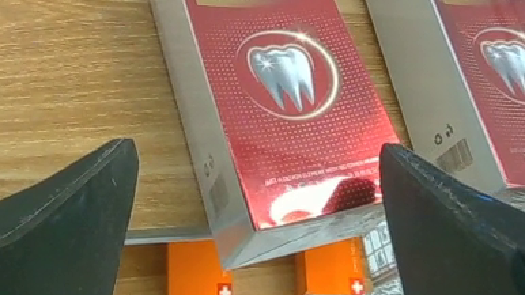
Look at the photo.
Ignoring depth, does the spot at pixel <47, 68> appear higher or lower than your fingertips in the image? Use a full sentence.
The spot at pixel <47, 68> is higher in the image.
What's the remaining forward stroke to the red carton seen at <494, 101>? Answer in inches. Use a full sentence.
Measured along the approach axis, the fingertips are short of the red carton seen at <494, 101> by 1.3 inches.
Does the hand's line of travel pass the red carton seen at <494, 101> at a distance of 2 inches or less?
no
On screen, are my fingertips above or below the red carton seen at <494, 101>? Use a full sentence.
In the photo, the fingertips are below the red carton seen at <494, 101>.
